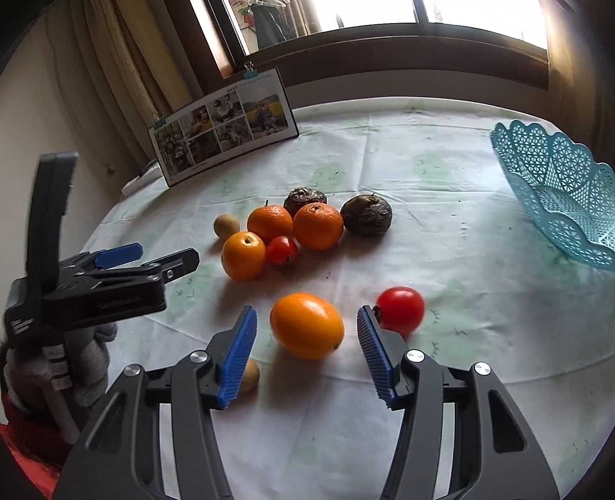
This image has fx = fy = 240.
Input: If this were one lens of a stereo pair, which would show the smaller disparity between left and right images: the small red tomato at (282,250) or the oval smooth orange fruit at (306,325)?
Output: The small red tomato
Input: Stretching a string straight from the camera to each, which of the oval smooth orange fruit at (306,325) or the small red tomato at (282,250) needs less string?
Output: The oval smooth orange fruit
